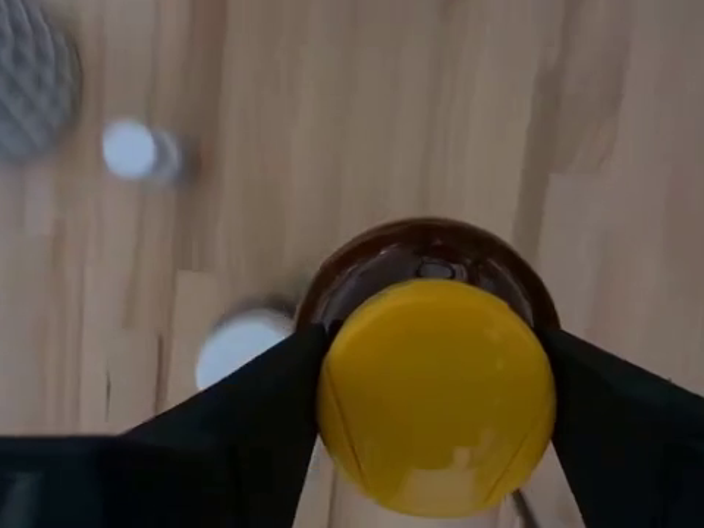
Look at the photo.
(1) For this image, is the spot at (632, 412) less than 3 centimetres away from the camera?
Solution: No
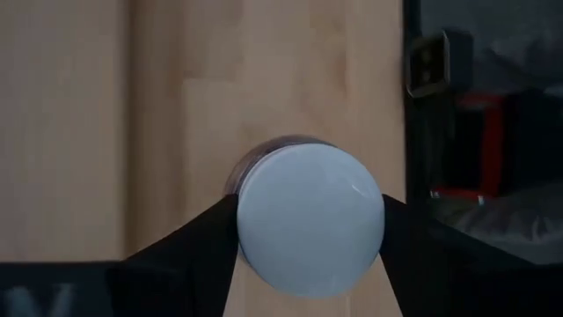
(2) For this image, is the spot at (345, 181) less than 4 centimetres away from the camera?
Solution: No
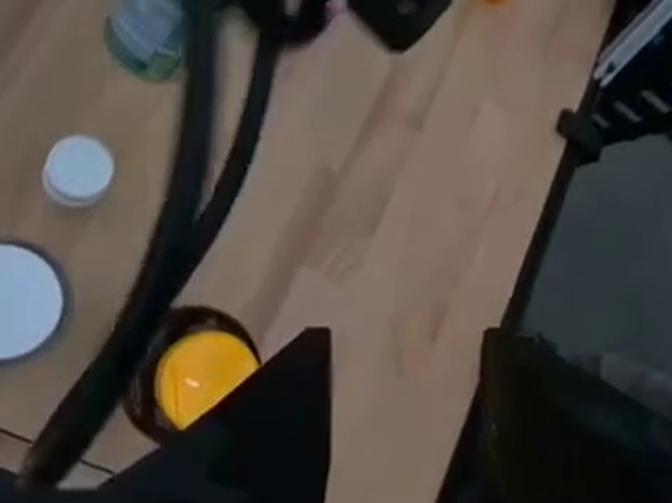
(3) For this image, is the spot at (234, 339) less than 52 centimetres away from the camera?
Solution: Yes
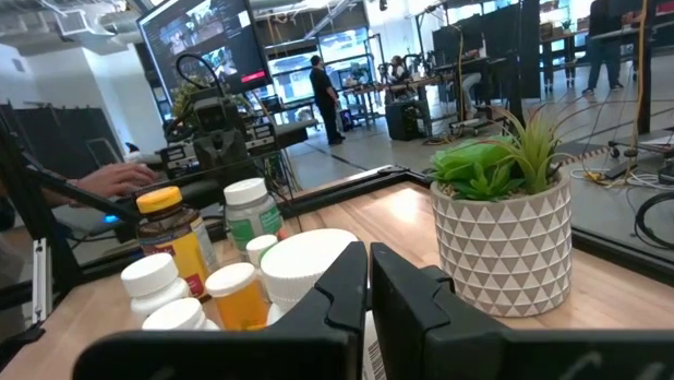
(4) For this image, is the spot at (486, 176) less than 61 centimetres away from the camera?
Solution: Yes
